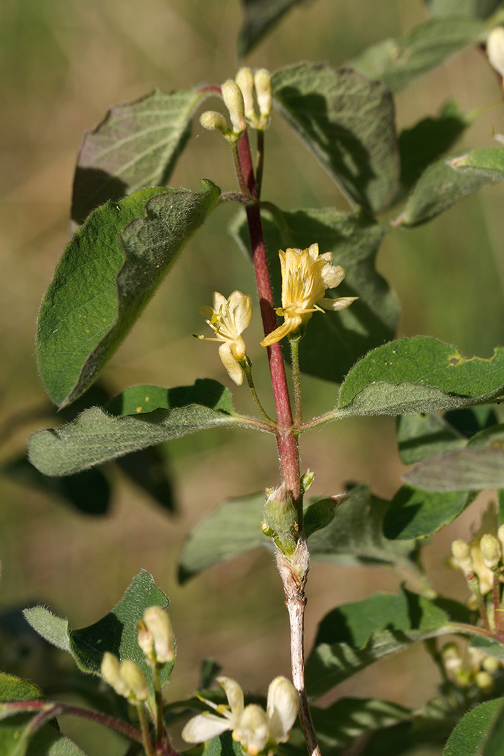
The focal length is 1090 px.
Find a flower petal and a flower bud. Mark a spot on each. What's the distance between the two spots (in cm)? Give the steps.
Flower petal: pixel (281, 708), depth ≈ 17.5 cm
Flower bud: pixel (159, 633), depth ≈ 17.5 cm
Difference across the image ≈ 2.3 cm
Depth difference = 17.5 - 17.5 = 0.0 cm
Total distance = sqrt(difference across the image^2 + depth difference^2) = sqrt(2.3^2 + 0.0^2) = 2.3 cm
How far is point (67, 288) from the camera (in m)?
0.189
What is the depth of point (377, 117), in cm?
23.7
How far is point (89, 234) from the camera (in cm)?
18.7
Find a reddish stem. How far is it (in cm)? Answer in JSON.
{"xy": [271, 324], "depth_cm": 20.6}
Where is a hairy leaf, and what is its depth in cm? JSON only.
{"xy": [111, 281], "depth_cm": 19.1}
